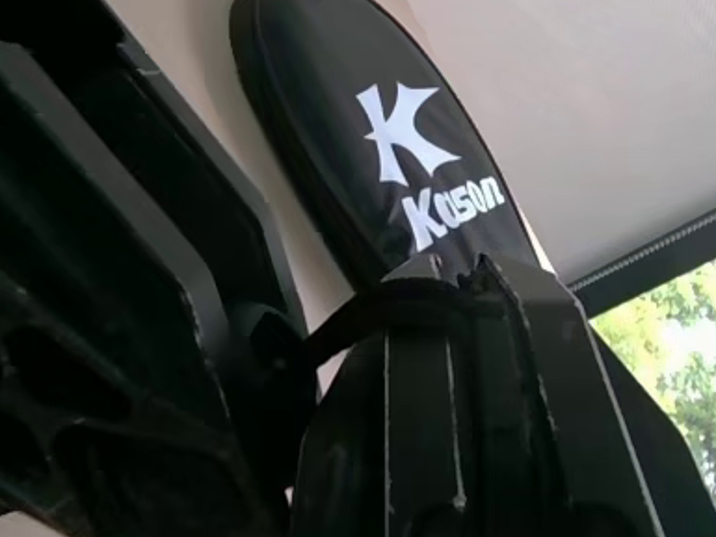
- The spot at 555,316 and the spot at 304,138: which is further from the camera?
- I'd go with the spot at 304,138.
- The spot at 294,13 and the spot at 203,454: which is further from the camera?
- I'd go with the spot at 294,13.
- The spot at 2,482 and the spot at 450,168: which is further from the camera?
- I'd go with the spot at 450,168.
